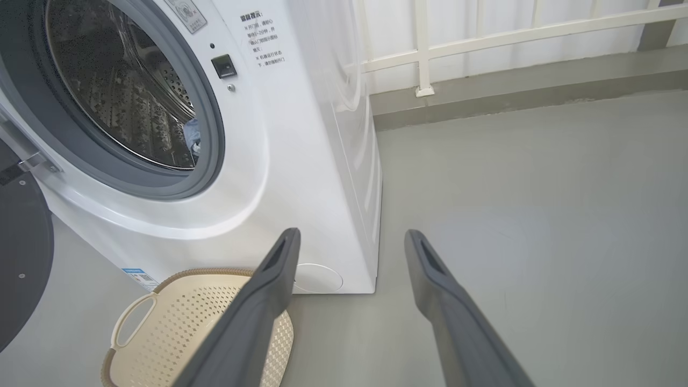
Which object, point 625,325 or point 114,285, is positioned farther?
point 114,285

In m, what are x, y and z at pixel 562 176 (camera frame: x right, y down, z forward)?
(0.543, -0.038, 0.641)

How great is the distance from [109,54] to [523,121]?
44.99 inches

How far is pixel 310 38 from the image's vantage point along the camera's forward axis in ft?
0.855

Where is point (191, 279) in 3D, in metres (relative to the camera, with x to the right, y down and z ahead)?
(-0.295, 0.171, 0.514)

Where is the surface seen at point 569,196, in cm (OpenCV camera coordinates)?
(51.6, 1.0, 58.8)

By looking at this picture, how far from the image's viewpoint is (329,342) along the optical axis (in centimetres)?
47.2

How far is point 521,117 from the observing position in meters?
0.909

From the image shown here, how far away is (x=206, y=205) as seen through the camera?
427 mm

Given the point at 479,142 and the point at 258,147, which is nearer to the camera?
the point at 258,147

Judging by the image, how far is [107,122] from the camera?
0.509 metres

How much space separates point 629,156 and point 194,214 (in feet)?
3.260

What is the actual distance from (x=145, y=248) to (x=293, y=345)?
0.336 metres

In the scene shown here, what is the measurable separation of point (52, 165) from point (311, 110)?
45.8 centimetres

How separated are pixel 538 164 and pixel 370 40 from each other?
0.684m

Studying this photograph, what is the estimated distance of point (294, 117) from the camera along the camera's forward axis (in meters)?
0.286

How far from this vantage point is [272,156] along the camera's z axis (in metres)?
0.323

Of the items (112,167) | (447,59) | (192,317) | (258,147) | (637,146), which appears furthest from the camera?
(447,59)

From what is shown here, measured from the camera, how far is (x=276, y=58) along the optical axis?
0.818 ft

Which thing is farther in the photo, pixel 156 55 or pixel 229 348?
pixel 156 55

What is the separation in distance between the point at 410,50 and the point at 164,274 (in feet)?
3.338

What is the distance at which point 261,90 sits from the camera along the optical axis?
271 millimetres

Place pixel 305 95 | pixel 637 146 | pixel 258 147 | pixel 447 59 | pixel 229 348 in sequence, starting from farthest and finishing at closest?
pixel 447 59 → pixel 637 146 → pixel 258 147 → pixel 305 95 → pixel 229 348
